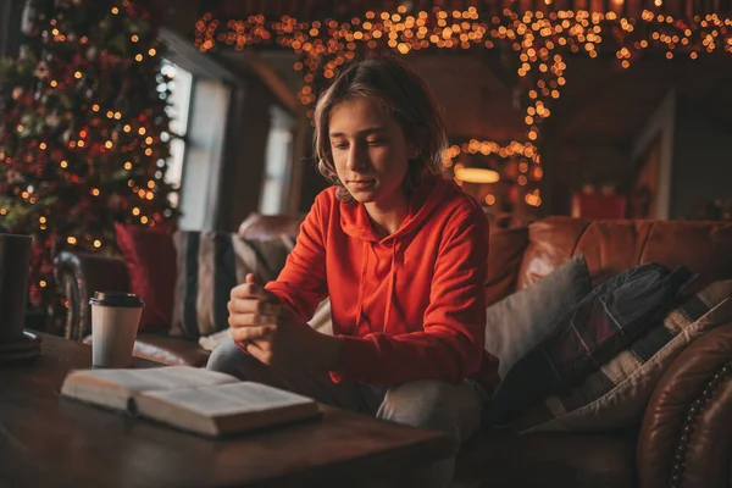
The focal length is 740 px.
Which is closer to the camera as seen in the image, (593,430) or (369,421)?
(369,421)

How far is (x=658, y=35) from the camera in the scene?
5496mm

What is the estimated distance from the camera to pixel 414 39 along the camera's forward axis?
595 centimetres

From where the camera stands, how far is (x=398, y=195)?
1.60 meters

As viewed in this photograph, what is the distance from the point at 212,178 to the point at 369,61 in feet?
18.4

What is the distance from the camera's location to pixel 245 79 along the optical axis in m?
7.29

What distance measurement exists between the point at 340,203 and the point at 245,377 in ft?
1.53

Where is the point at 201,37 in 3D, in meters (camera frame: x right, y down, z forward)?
(-1.36, -1.71, 6.09)

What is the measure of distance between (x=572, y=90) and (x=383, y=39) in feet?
11.6

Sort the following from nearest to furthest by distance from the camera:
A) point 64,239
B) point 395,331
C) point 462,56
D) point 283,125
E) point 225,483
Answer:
1. point 225,483
2. point 395,331
3. point 64,239
4. point 462,56
5. point 283,125

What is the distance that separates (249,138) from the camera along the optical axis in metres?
7.54

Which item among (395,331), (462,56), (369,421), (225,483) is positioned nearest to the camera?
(225,483)

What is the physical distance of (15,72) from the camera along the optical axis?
3643mm

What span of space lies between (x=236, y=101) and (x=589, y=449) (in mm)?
6149

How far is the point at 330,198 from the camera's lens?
5.59 feet

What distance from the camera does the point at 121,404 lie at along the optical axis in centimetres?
95

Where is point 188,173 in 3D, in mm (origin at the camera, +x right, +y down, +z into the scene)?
(-1711, -676, 7086)

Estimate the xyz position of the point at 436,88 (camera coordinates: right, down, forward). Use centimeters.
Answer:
(86, -190, 898)

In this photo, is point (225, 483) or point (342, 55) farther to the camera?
point (342, 55)

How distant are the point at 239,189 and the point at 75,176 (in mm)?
3691

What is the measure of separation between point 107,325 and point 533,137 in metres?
7.63

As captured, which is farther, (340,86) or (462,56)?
(462,56)

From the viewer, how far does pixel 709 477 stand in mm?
1429
